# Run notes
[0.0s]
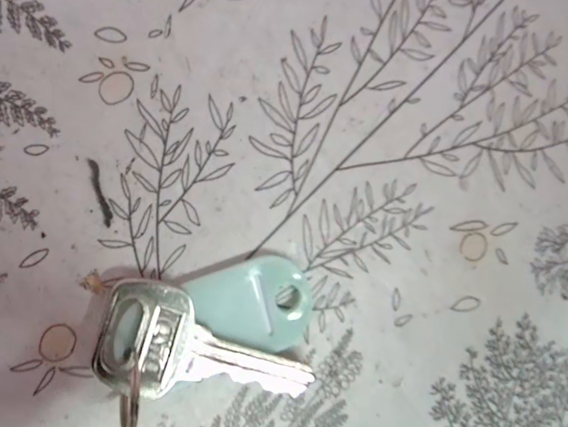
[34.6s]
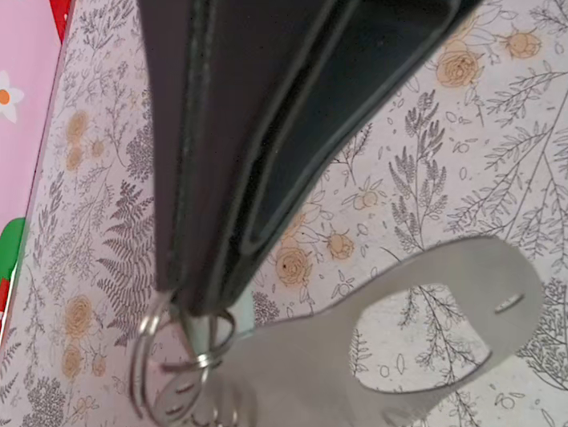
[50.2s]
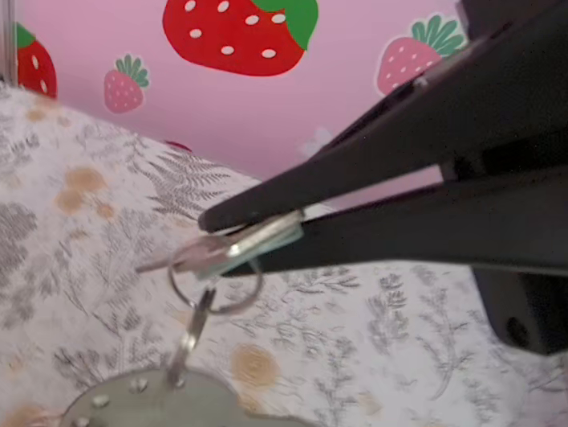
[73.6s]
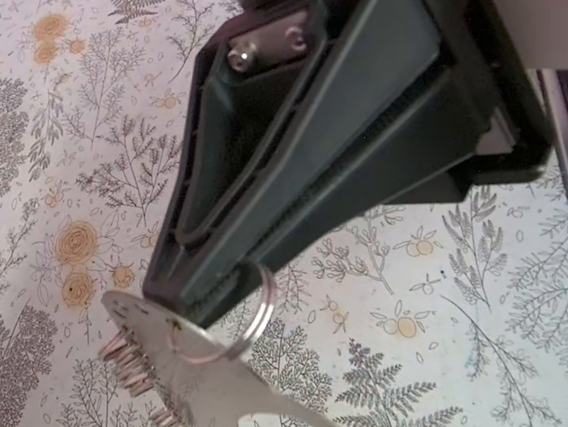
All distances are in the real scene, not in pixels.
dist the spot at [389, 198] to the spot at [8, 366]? approximately 376 millimeters
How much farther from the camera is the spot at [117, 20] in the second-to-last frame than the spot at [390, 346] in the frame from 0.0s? 507 millimeters
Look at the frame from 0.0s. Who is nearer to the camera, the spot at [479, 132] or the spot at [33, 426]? the spot at [33, 426]
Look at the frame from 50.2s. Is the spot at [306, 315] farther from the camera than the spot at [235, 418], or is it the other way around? the spot at [306, 315]
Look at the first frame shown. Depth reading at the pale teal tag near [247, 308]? approximately 135 millimeters
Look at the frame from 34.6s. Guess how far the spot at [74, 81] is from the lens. approximately 641 millimeters
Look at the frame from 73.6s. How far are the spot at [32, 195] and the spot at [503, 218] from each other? approximately 387 millimeters
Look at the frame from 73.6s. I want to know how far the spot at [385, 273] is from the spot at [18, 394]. approximately 286 millimeters
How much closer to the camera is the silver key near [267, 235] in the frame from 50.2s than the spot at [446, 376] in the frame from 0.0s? 49 millimeters
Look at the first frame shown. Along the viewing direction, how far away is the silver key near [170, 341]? approximately 127 millimeters
